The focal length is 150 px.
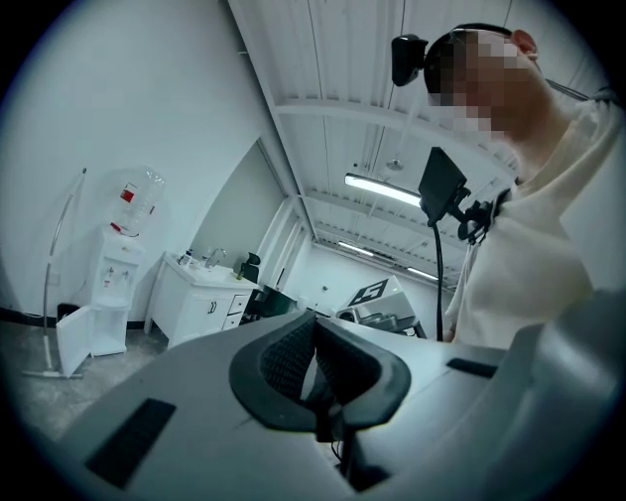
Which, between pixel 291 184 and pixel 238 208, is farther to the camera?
pixel 291 184

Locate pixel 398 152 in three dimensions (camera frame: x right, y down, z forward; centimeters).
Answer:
(92.4, -106.4, 132.0)

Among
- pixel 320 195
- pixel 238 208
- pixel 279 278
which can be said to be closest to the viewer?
pixel 238 208

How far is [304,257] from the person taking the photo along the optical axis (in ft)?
16.487

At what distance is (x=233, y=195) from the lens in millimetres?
1777

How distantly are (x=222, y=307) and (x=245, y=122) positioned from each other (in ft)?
6.605

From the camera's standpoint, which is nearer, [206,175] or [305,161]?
[206,175]

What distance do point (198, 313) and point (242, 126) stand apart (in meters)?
1.928

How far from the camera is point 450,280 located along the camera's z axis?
4068 mm

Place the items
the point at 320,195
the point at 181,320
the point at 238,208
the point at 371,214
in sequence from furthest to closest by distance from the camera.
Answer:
1. the point at 320,195
2. the point at 371,214
3. the point at 238,208
4. the point at 181,320

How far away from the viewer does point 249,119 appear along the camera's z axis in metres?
1.309

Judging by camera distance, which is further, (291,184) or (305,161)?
(291,184)

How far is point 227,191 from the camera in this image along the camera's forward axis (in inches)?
65.01

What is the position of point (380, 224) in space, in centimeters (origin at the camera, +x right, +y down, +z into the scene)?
(164.7, -62.9, 345.8)

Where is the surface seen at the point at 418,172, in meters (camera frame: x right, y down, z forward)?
(1.454, -1.082, 1.682)

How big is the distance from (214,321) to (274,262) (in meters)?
2.440

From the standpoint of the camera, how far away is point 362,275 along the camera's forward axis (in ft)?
16.135

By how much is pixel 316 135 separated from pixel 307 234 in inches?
125.31

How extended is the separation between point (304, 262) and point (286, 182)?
3036 mm

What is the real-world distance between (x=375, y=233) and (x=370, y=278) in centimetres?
167.3

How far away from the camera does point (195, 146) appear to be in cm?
94.4

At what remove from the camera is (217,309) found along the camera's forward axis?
4.193 feet

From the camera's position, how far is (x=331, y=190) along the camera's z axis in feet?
9.780
